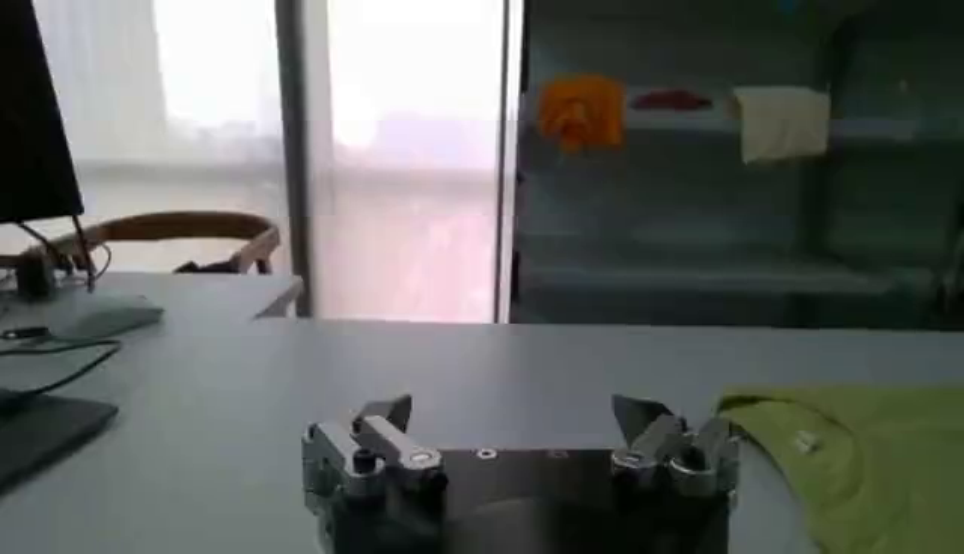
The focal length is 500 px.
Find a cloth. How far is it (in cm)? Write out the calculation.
Pixel: (583, 98)
Opposite edges: (539, 113), (622, 113)
Size in pixels = 622 - 539 = 83 px
Actual size ≈ 17.8 cm
Distance from the camera = focal length · actual size / size in pixels = 500 · 17.8 / 83 = 107.2 cm
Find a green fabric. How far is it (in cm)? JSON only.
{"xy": [865, 444], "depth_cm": 37.8}
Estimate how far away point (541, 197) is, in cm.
148.9
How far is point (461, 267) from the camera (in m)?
1.763
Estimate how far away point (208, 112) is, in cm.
166.0
